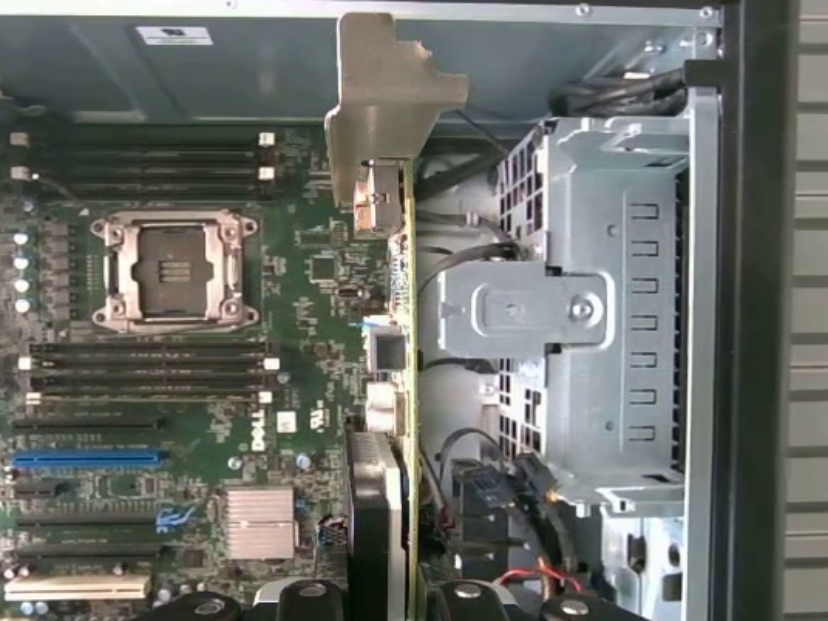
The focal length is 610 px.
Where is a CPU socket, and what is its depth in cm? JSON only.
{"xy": [173, 263], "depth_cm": 37.7}
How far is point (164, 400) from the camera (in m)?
0.35
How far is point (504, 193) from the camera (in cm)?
38.1
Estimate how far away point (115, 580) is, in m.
0.38
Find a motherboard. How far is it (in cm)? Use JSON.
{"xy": [159, 292], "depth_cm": 37.7}
